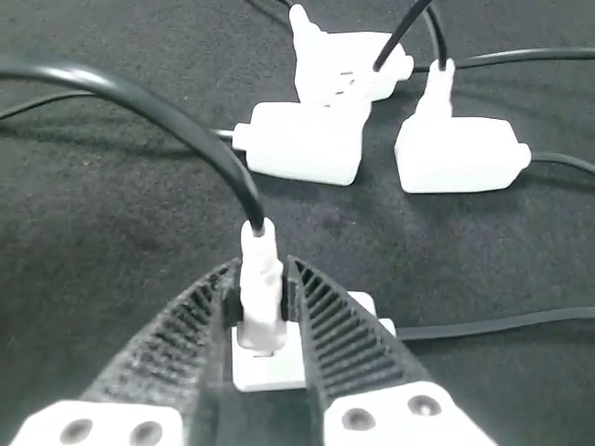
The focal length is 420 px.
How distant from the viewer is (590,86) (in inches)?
8.97

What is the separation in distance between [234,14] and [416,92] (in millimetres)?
116

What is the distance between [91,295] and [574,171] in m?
0.218

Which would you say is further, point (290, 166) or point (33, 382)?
point (290, 166)

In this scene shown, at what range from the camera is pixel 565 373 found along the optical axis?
0.504 ft

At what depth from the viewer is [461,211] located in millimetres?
186

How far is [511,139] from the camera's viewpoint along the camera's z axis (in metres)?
0.180

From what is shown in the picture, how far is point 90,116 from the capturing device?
206mm

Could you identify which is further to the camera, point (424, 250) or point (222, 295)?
point (424, 250)

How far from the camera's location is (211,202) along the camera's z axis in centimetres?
18.4

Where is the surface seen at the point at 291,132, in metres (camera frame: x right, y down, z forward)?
(0.000, -0.036, 0.179)

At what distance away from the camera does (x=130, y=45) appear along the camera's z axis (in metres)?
0.233

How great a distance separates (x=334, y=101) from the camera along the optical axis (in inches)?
8.29

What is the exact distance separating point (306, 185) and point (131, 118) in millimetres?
93

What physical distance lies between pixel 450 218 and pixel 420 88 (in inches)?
3.10

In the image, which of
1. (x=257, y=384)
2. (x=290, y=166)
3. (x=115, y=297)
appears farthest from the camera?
(x=290, y=166)

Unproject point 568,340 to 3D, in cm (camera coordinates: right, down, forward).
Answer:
(10.4, 4.7, 16.0)

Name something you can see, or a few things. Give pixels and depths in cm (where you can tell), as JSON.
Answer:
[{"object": "white plug", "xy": [258, 295], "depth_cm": 11.4}, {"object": "black cord", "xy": [150, 103]}, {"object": "white socket block", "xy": [271, 369], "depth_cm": 14.1}]
